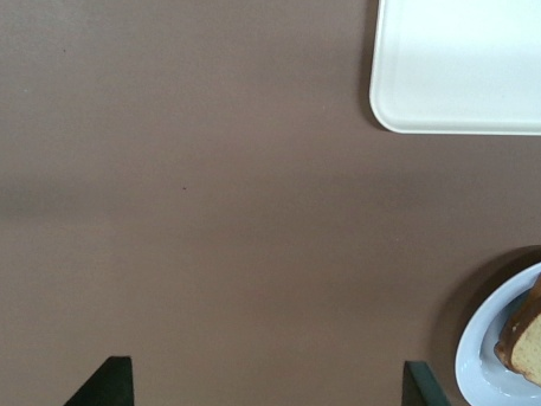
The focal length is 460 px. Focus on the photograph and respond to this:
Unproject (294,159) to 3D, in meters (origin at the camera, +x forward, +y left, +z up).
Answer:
(0.402, -0.021, 0.038)

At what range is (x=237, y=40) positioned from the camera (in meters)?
0.363

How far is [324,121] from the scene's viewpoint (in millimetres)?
393

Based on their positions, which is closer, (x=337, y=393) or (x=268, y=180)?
(x=268, y=180)

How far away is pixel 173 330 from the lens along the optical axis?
0.452 meters

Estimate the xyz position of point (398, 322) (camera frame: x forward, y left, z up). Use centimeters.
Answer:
(48.0, -13.6, -12.8)

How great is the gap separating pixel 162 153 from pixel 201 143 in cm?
3.3

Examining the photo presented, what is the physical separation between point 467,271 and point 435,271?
3.6 centimetres

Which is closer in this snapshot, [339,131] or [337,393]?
[339,131]

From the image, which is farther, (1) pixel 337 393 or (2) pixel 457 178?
(1) pixel 337 393

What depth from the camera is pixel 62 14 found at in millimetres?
344

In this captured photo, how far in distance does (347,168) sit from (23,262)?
297 mm

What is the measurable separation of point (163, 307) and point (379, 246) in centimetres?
21.5

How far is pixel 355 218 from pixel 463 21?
0.191 metres

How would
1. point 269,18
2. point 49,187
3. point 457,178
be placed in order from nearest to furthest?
point 269,18 → point 49,187 → point 457,178

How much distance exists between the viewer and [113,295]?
431mm

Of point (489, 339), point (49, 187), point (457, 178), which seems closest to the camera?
point (49, 187)

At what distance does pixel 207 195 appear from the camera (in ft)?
1.332

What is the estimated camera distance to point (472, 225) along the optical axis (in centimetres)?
44.6

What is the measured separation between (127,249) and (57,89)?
144mm

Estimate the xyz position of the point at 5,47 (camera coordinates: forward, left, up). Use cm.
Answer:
(34.8, 19.4, 11.4)

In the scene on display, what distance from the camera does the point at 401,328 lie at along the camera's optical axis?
1.585ft

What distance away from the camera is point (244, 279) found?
44.0 cm
